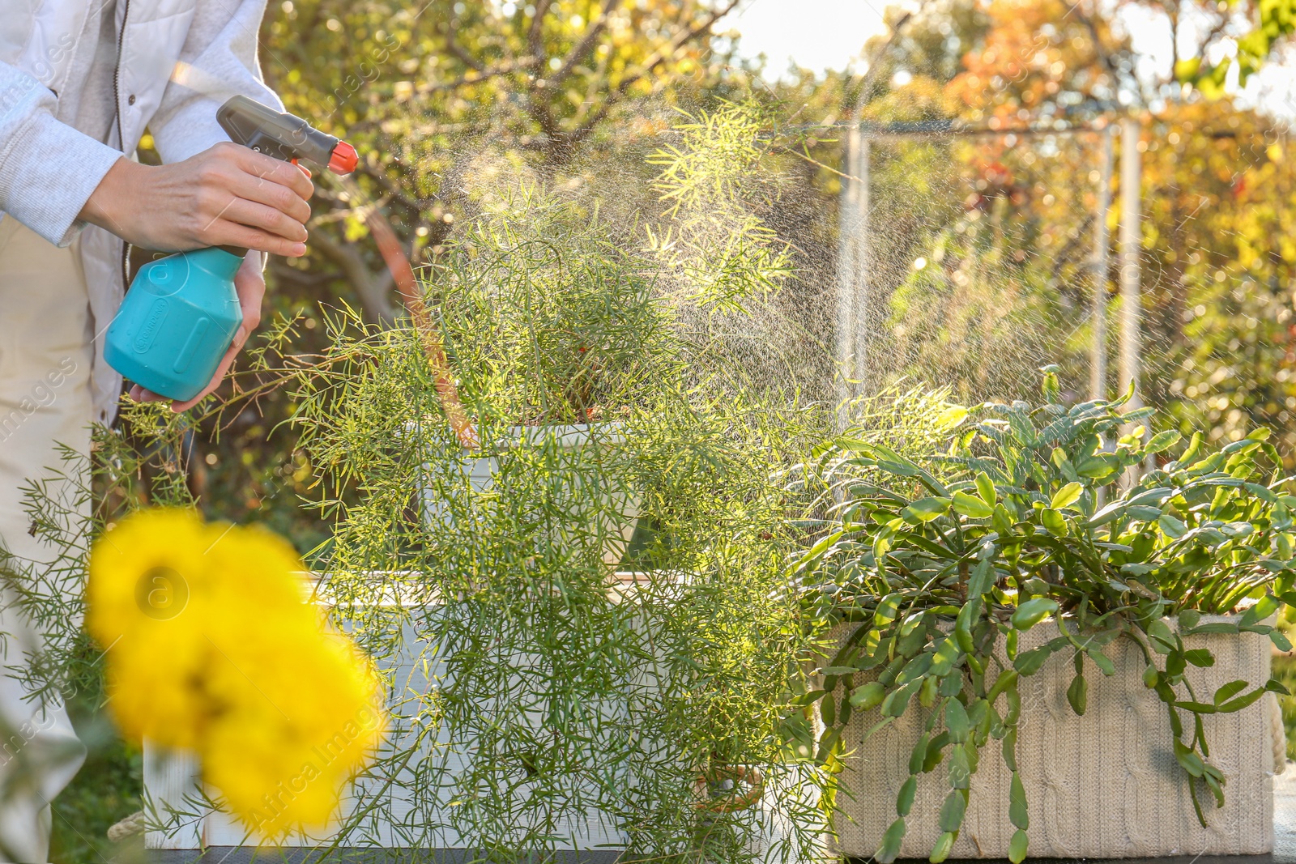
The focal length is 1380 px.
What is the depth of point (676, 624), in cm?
94.9
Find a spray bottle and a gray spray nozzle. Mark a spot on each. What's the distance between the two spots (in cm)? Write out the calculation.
Spray bottle: at (202, 280), depth ≈ 87.7 cm
Gray spray nozzle: at (283, 135), depth ≈ 85.4 cm
Offset in the image plane ≈ 10.4 cm
Depth offset = 87.7 − 85.4 = 2.3 cm
Straight-line distance = √(offset in the image plane² + depth offset²) = √(10.4² + 2.3²) = 10.7 cm
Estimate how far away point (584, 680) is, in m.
0.902
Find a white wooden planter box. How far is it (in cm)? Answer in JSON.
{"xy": [397, 799], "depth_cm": 104.8}
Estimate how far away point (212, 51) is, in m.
1.104
